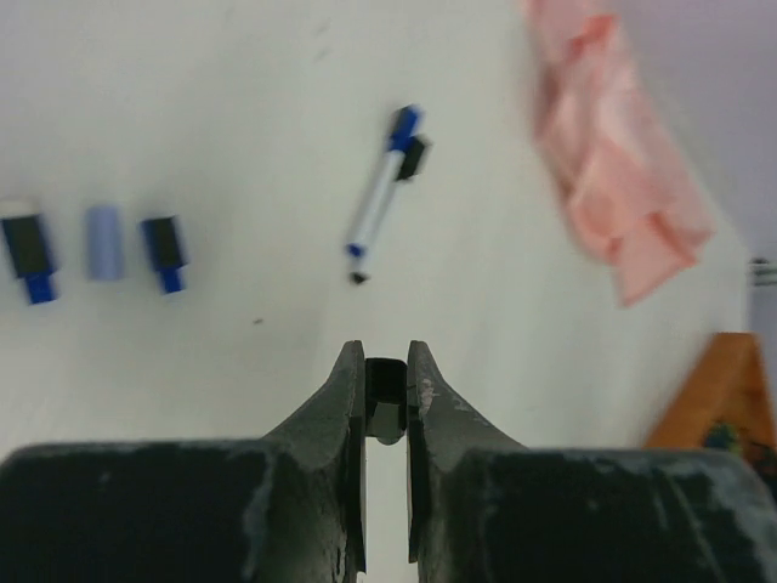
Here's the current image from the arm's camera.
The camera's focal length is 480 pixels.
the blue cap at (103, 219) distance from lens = 19 centimeters.
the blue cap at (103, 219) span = 3 centimeters.
